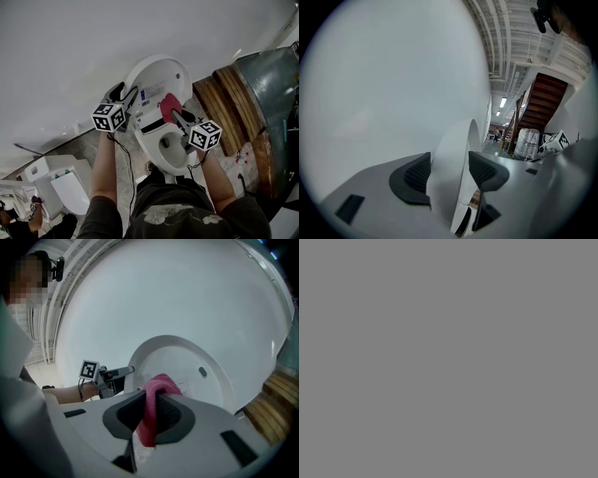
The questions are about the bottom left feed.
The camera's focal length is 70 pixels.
(1) Which one is more distant from the lens: the lid at x=187, y=361 or the cloth at x=152, y=403?
Solution: The lid
(2) Depth to the point at x=153, y=320, please. I need it in centimeters.
Solution: 38.0 cm
(3) The point at x=115, y=346 and the point at x=196, y=302: which of them is farther from the lens?
Solution: The point at x=115, y=346
(4) From the camera, how far is the point at x=135, y=307 in centimeters?
Solution: 38.8 cm
(5) Distance of the point at x=135, y=307 relative to the lid at x=187, y=361 in centimeters?
Solution: 43.0 cm
(6) How far off is the point at x=201, y=388 from the cloth at x=152, y=403 in centimeters?
Solution: 24.0 cm
(7) Is the point at x=148, y=414 nearer to the camera than the point at x=177, y=373, or the other way round?
Solution: The point at x=148, y=414
(8) What distance is the point at x=201, y=388 from the camera at in centimeters?
Solution: 21.8 cm
